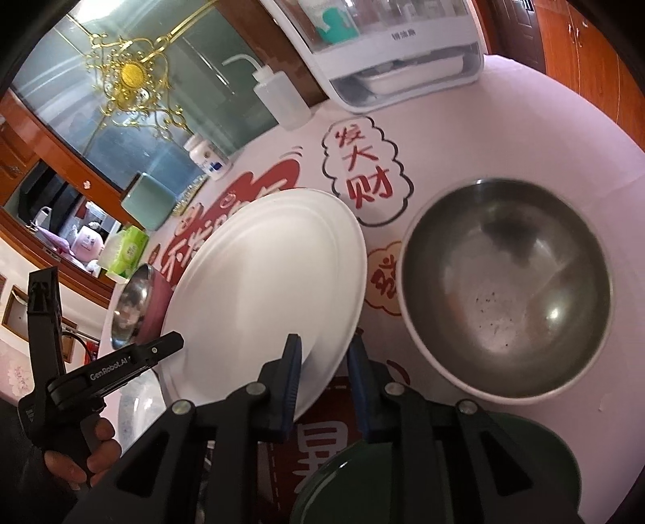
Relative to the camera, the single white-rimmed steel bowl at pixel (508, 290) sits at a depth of 11 cm.
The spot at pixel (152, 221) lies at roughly 48 cm from the camera.
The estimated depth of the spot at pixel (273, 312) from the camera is 17 cm.
